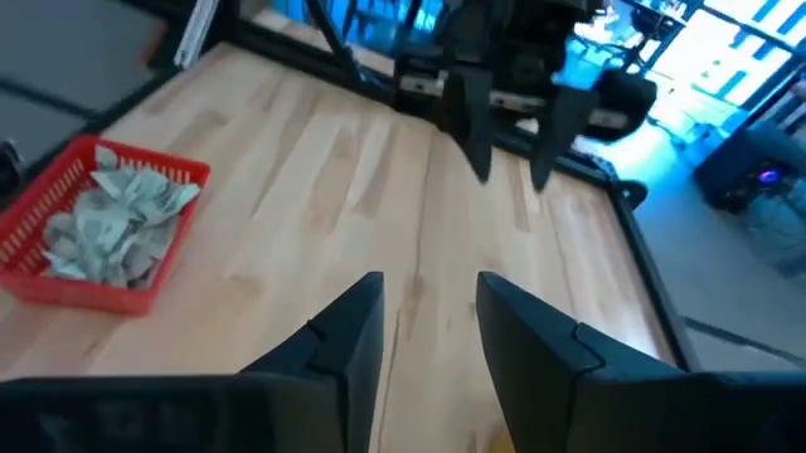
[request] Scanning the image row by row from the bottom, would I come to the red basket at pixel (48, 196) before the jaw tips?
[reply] no
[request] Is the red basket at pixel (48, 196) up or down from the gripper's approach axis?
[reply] down
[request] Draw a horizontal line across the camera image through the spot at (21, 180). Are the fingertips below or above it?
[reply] below
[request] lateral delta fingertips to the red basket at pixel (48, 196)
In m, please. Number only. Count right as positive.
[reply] -0.291
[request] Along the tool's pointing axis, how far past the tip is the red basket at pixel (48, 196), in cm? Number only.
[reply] 21.4
